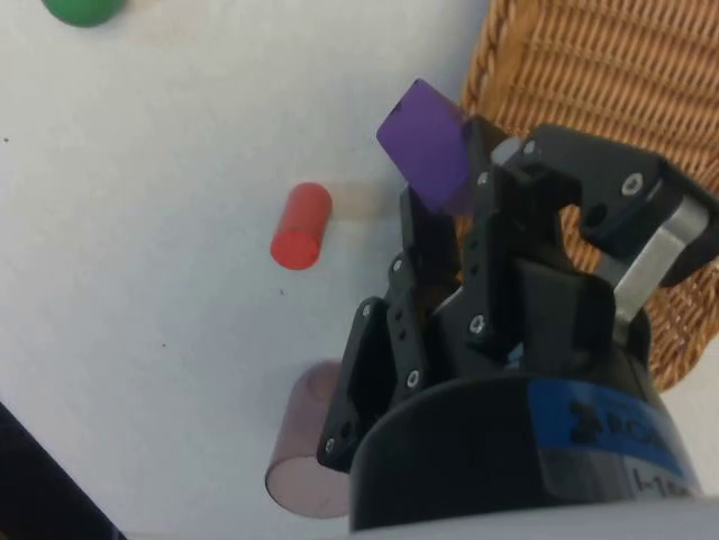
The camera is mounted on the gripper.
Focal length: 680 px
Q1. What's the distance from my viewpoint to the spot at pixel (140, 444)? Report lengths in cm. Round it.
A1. 61 centimeters

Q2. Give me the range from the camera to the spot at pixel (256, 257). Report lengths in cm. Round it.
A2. 48 centimeters

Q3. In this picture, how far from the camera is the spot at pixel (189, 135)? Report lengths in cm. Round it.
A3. 43 centimeters

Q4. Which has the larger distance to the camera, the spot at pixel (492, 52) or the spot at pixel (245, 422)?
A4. The spot at pixel (245, 422)

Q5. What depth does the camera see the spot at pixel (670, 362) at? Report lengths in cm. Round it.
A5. 43 centimeters

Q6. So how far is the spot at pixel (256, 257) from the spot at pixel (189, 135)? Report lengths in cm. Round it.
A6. 10 centimeters

